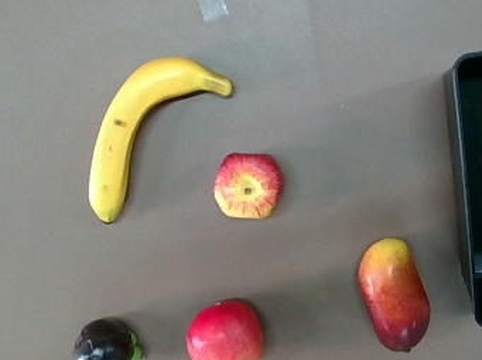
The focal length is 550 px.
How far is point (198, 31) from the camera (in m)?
0.53
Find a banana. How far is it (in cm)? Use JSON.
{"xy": [161, 79], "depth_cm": 51.4}
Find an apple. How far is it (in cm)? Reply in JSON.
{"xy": [250, 178], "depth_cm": 51.0}
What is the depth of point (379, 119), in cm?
55.5
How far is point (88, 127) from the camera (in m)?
0.55
